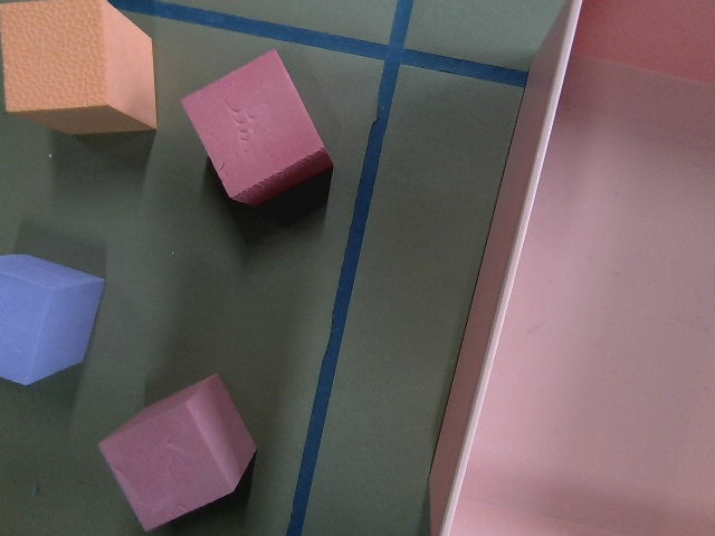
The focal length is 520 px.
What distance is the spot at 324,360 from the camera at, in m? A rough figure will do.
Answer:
0.35
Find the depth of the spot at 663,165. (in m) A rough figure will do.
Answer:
0.33
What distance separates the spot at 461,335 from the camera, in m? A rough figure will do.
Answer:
0.35
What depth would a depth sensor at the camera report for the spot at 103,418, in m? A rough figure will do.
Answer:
0.36
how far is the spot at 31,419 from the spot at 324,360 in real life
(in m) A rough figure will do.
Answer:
0.21
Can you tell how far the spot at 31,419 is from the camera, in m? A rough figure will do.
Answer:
0.36
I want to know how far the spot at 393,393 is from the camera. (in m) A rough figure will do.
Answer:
0.35
